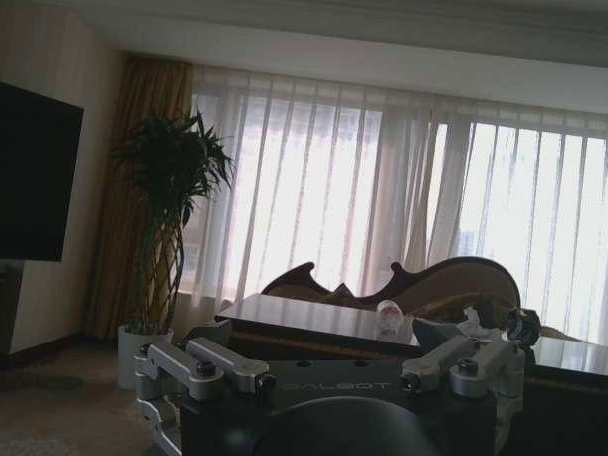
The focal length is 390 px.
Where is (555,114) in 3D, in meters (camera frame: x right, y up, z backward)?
(1.982, 0.897, -3.084)

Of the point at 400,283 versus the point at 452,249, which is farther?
the point at 452,249

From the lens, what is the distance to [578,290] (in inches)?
118.16

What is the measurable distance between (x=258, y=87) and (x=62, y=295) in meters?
2.136

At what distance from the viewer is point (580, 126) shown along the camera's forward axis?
120.78 inches

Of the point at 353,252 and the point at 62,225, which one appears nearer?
the point at 62,225

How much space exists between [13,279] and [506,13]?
3249mm

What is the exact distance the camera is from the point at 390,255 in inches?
120.99

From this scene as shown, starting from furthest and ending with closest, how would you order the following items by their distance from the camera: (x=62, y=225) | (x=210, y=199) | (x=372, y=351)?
(x=210, y=199)
(x=62, y=225)
(x=372, y=351)

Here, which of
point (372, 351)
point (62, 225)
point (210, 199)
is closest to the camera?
point (372, 351)

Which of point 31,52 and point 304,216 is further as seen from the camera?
point 304,216

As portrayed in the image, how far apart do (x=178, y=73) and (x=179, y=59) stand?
0.105 m

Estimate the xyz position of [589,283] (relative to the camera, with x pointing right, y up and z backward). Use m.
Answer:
(2.213, -0.429, -3.004)

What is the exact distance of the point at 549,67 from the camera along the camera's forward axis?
227.4 cm

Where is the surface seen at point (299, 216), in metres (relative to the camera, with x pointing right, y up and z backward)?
(-0.038, 0.089, -3.111)

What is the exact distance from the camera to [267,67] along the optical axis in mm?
2908

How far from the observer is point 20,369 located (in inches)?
91.96

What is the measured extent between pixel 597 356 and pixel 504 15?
6.365 ft

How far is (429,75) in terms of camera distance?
263.7 cm

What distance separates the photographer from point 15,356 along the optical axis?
2.334 metres

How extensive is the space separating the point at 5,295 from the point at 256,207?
1.723 m

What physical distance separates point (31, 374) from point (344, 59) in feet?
9.013

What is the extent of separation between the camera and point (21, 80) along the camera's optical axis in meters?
2.342
